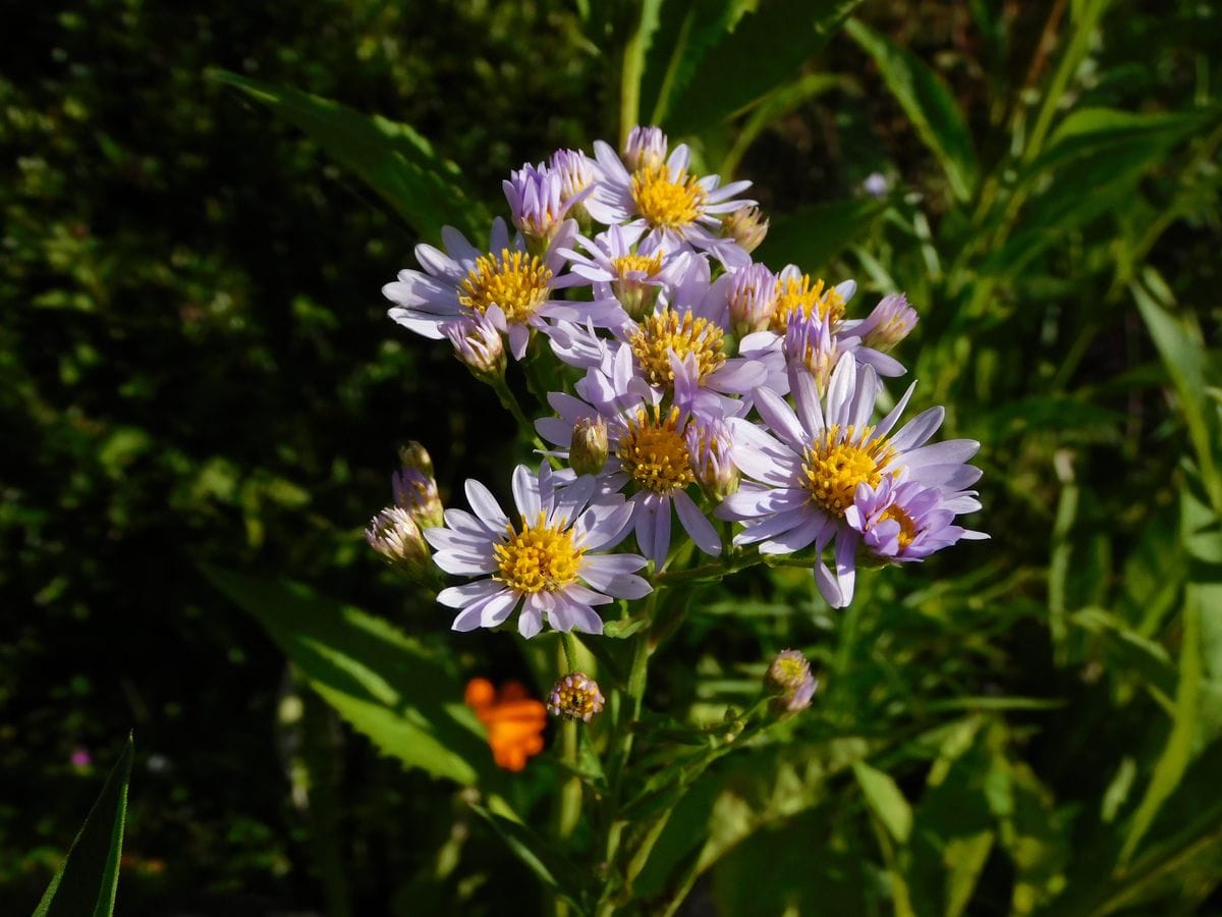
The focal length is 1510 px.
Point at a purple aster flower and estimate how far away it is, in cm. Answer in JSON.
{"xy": [832, 467], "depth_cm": 20.0}
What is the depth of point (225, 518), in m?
0.356
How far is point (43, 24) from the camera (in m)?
0.374
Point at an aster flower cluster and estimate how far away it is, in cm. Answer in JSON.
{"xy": [670, 396], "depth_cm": 21.5}
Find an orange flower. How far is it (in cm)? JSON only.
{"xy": [508, 720], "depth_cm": 34.4}
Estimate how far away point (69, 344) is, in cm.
35.3
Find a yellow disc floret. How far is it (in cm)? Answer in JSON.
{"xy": [843, 466], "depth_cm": 20.1}
